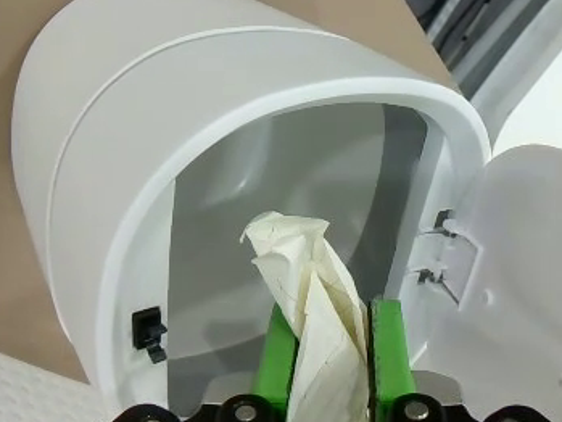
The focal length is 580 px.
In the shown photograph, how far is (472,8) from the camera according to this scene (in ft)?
5.189

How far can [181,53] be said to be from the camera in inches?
5.63

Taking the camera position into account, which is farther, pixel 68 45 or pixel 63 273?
pixel 68 45

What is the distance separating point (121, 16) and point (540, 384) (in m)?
0.172

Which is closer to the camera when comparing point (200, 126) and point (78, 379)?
point (200, 126)

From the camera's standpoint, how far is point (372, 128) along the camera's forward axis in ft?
0.742

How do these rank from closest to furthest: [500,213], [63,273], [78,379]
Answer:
[63,273]
[500,213]
[78,379]

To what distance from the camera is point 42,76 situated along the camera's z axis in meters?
0.190

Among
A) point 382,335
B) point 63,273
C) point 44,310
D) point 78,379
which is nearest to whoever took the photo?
point 382,335

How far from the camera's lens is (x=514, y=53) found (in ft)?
5.562

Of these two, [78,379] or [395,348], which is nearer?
[395,348]

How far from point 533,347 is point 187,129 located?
11.6 centimetres

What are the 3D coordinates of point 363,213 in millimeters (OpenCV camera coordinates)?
(33, 1, 239)

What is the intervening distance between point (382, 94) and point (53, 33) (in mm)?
131

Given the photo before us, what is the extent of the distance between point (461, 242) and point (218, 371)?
103mm

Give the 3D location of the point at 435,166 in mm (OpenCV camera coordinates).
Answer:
(49, -14, 181)

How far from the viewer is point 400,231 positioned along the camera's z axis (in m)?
0.205

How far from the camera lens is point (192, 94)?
0.416ft

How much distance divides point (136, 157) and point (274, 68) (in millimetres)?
37

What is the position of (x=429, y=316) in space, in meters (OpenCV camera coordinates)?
(0.053, 0.039, 0.207)

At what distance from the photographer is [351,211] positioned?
0.805 feet

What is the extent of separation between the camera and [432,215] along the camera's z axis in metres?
0.189
